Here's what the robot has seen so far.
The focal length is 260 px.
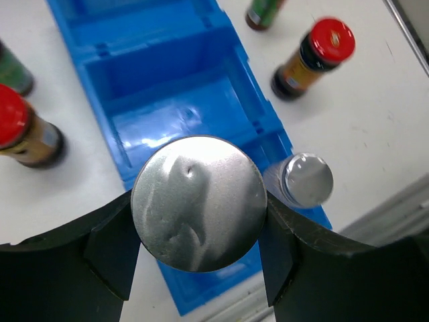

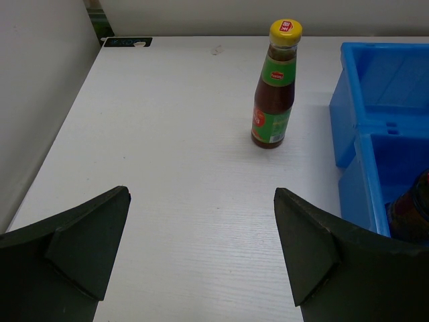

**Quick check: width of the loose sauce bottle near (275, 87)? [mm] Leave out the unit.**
44

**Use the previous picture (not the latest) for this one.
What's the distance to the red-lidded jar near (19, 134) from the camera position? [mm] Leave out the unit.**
252

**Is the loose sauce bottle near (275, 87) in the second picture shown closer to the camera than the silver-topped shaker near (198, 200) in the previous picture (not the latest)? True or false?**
false

